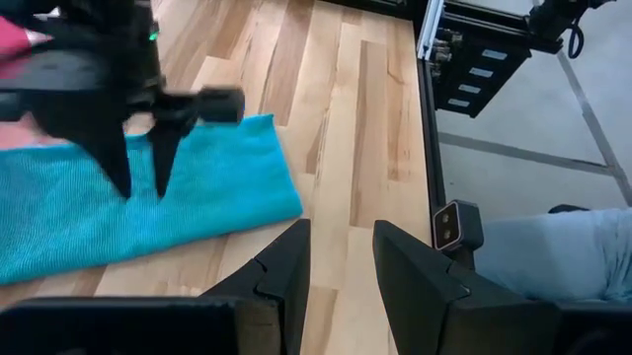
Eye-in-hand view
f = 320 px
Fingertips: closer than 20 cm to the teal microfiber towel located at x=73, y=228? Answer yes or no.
No

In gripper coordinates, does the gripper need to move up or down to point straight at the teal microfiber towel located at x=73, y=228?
Down

